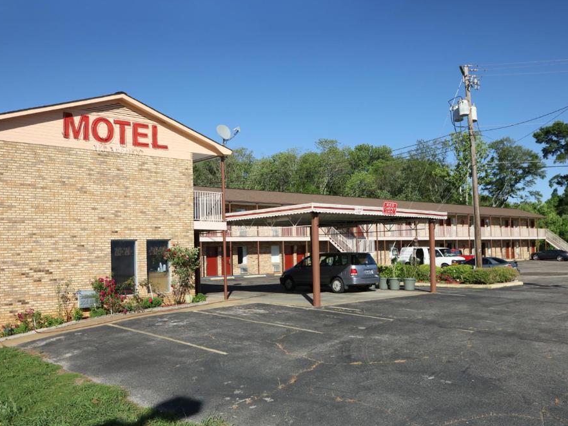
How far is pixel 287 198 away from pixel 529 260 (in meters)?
33.4

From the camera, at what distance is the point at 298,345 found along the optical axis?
35.6 ft

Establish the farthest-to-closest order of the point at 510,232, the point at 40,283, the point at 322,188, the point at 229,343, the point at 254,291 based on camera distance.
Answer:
the point at 322,188 → the point at 510,232 → the point at 254,291 → the point at 40,283 → the point at 229,343

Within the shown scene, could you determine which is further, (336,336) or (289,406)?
(336,336)

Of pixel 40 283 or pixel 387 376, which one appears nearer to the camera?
pixel 387 376

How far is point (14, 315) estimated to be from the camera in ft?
46.7

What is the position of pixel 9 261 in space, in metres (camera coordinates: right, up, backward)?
(-7.81, -1.39, -14.29)

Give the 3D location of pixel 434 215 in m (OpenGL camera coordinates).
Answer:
(6.55, -0.11, -21.92)

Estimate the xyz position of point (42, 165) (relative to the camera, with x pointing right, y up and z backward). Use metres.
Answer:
(-7.28, 1.44, -15.16)

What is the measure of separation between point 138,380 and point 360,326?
6.12 meters

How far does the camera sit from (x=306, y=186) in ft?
234

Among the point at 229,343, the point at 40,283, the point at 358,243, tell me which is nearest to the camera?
the point at 229,343

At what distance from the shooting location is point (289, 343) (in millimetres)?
11020

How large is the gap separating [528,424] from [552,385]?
75.5 inches

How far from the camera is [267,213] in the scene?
64.7 ft

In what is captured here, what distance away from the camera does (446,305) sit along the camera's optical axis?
16692 millimetres

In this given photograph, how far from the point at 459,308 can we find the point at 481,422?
33.0ft

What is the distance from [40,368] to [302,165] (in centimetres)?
6442

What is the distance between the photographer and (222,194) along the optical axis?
20.0m

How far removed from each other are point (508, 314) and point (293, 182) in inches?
2287

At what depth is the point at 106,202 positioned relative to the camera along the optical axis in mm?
16319

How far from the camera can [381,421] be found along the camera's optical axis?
6.44 m

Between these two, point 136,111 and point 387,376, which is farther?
point 136,111
